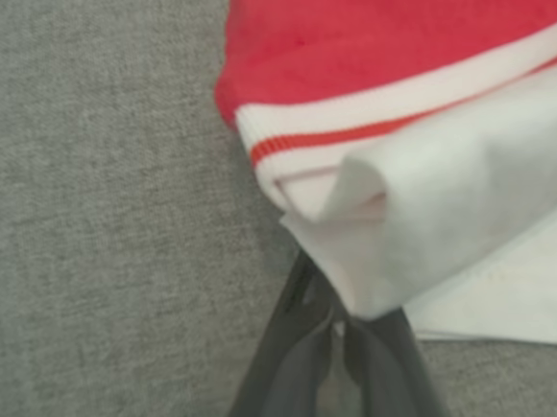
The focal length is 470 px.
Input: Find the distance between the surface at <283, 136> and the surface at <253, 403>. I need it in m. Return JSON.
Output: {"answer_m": 0.040}
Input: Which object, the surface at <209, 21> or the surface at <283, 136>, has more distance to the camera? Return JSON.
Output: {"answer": "surface at <209, 21>"}
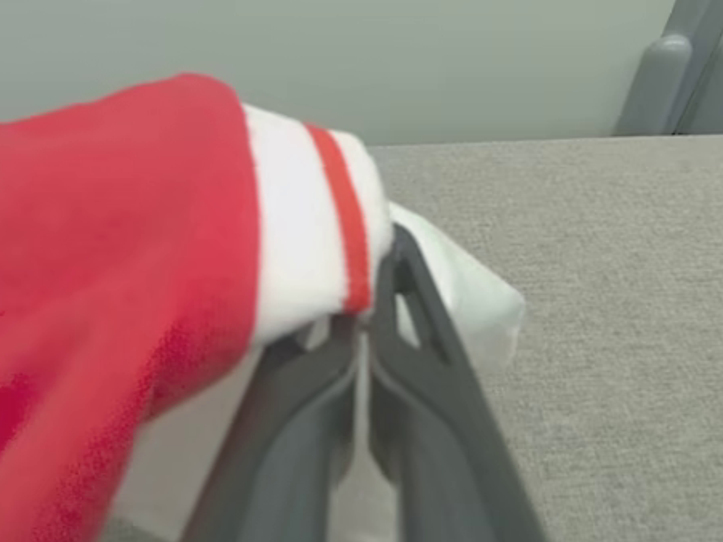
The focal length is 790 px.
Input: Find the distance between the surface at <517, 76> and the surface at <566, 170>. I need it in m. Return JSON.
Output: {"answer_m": 0.332}
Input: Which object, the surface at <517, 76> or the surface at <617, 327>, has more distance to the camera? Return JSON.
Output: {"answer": "surface at <517, 76>"}
